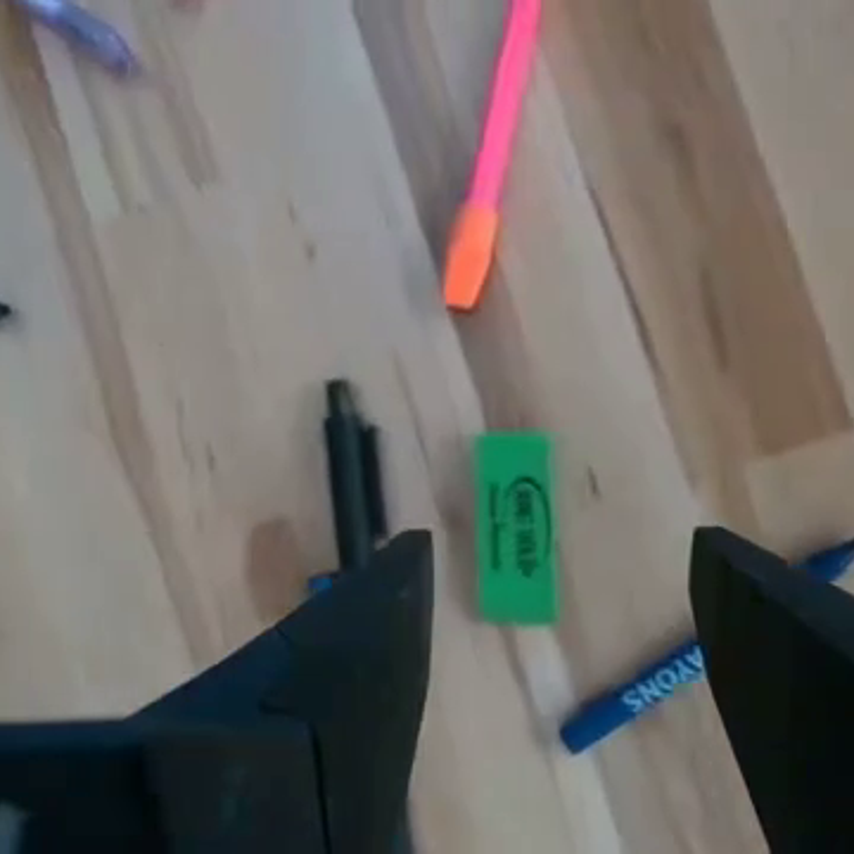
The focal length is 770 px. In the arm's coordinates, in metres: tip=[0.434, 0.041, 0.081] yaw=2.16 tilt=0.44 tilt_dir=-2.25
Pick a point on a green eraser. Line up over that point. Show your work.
Green eraser: at (515, 523)
Going straight down, the gripper lands at: (588, 520)
Error right in the image ≈ -0.018 m
Error up in the image ≈ 0.000 m
Image right, in the arm's axes = (cos(yaw), sin(yaw)) = (cos(2.16), sin(2.16)) = (-0.556, 0.831)
Image up, in the arm's axes = (-sin(yaw), cos(yaw)) = (-0.831, -0.556)
Move = error right * image right + error up * image up = -0.018 * (-0.556, 0.831) + 0.000 * (-0.831, -0.556) = (0.010, -0.015) m
Target = tip + move = (0.434, 0.041) + (0.010, -0.015) = (0.444, 0.026) m
Distance to move = sqrt(0.010^2 + (-0.015)^2) = 0.018 m
Lined up before moving (within 0.02 m)? 0.018 < 0.02, so yes
